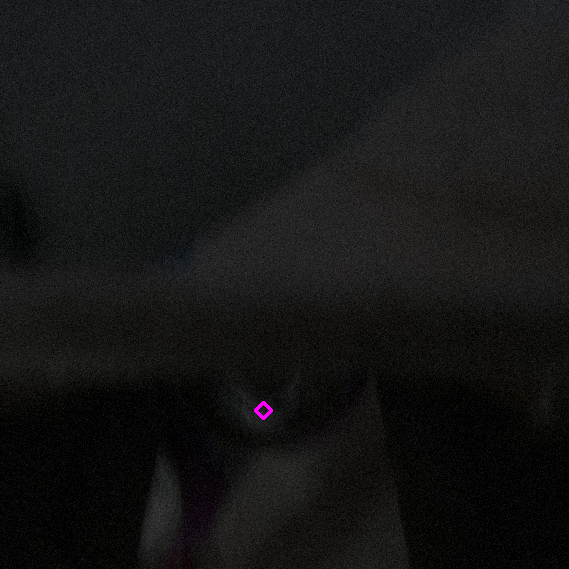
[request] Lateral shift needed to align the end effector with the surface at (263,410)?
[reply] left: 0.1 in
